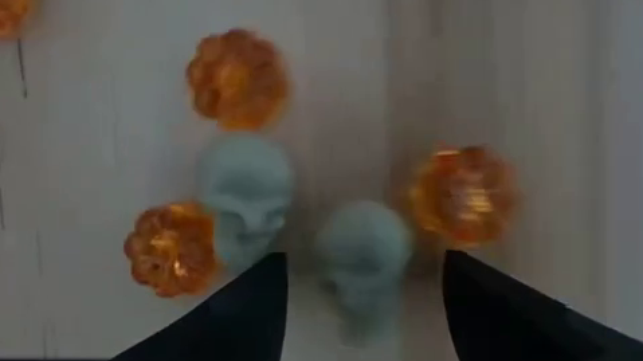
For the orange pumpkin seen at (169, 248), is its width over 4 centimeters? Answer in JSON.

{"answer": false}

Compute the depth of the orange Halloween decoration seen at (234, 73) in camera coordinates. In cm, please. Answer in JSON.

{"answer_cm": 10.7}

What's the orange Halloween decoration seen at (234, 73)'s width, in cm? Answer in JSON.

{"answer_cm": 2.3}

